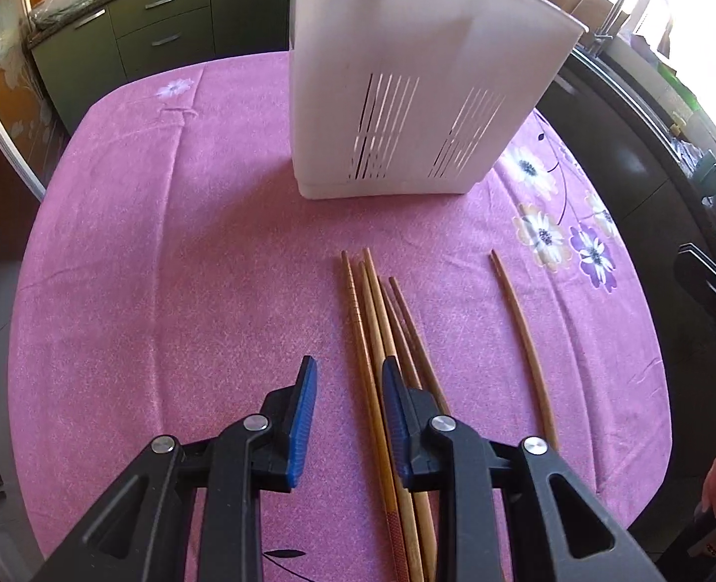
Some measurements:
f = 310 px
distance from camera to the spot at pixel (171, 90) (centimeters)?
22.7 centimeters

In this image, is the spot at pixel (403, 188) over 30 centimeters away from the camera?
No

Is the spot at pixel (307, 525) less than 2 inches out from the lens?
No

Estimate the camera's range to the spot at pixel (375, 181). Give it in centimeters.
18.3 centimeters

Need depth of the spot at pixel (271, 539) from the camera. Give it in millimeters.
112 millimeters

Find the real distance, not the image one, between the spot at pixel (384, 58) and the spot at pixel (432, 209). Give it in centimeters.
11.9 centimeters

